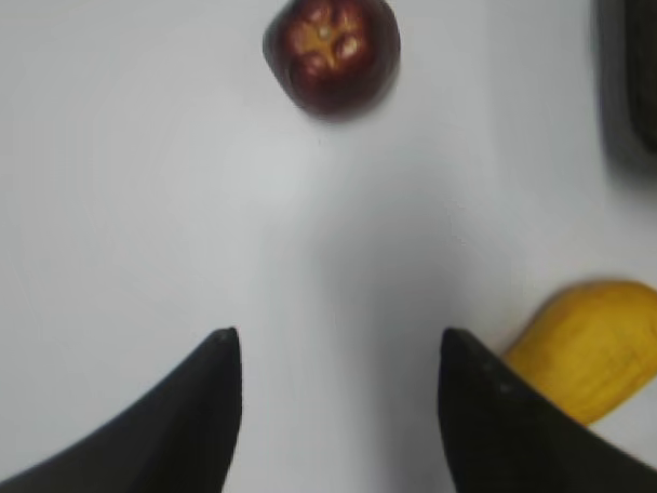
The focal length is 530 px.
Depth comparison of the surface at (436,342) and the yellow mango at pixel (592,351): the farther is the surface at (436,342).
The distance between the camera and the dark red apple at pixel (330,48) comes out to 23.5 centimeters.
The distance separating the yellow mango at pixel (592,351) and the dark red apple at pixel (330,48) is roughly 18.4 centimeters.
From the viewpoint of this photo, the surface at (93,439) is 7.8 centimeters away.
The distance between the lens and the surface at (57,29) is 29.6 centimeters.
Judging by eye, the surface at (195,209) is 30.1 centimeters from the camera.
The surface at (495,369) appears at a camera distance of 9.8 centimeters.
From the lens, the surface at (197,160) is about 29.8 centimeters away.
